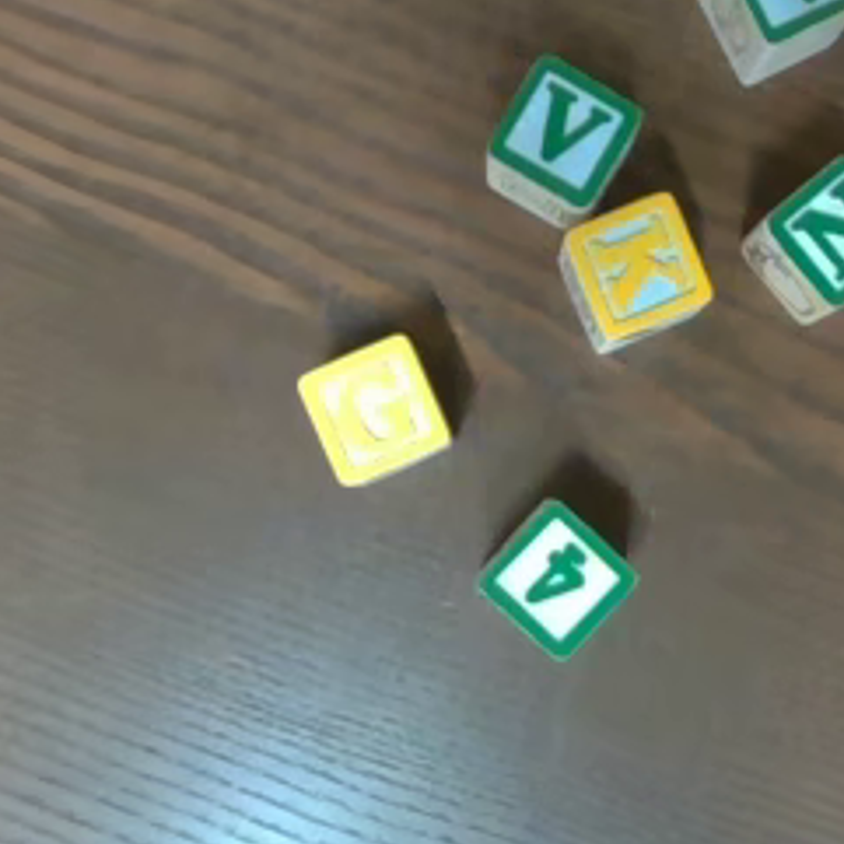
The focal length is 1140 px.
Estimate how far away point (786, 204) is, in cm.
28.9
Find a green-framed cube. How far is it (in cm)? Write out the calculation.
Location: (555, 583)
Opposite edges: (516, 625), (598, 534)
Size in the image = √((598 − 516)² + (625 − 534)²) = 122 px
True size ≈ 3.1 cm
Depth = focal length × true size / size in the image = 1140 × 3.1 / 122 = 29.0 cm
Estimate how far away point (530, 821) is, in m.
0.318
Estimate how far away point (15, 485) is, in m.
0.311
